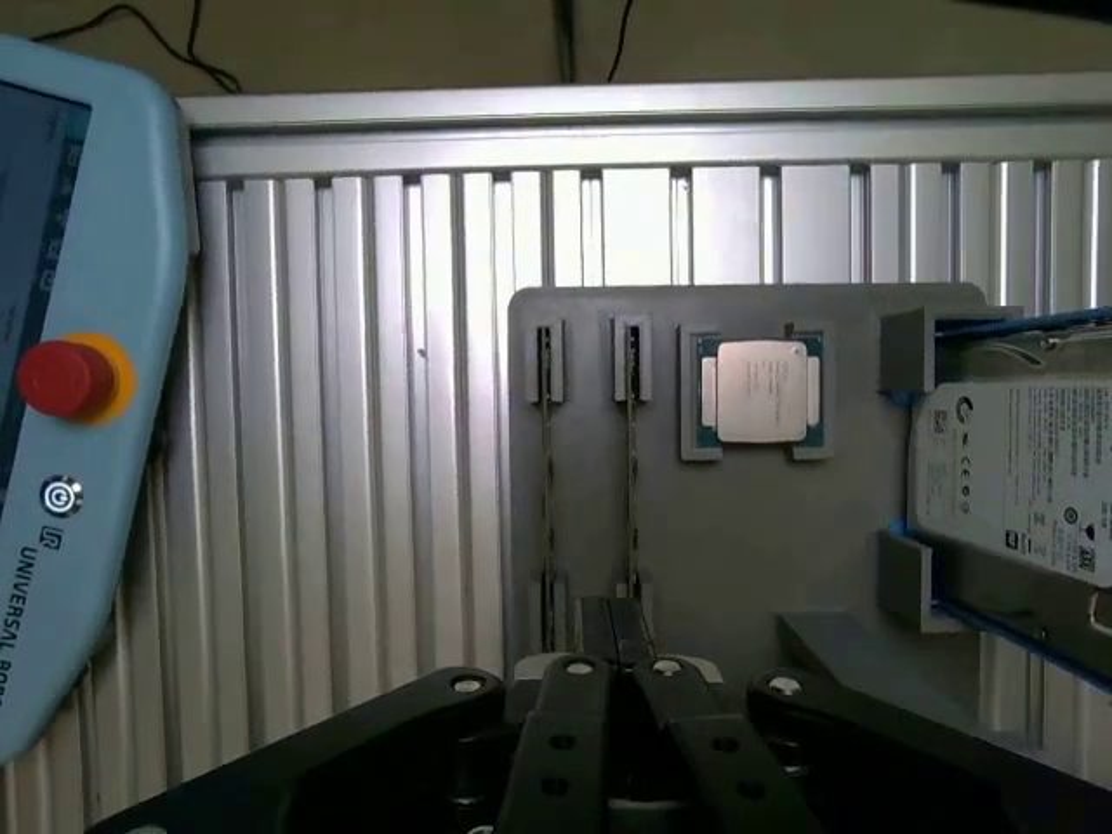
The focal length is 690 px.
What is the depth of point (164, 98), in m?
0.272
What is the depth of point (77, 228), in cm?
27.0
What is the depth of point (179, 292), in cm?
27.8
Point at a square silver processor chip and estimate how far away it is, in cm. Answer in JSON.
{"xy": [761, 374], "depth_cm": 28.4}
